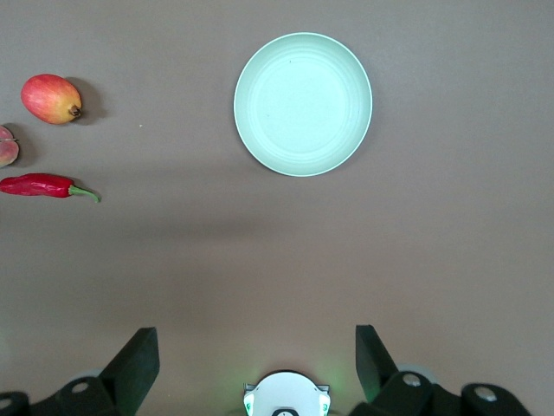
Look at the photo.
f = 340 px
Input: How far off is the green plate from whoever took this picture?
Output: approximately 21.8 in
Input: Let's figure out how wide the green plate is.
Output: approximately 8.9 in
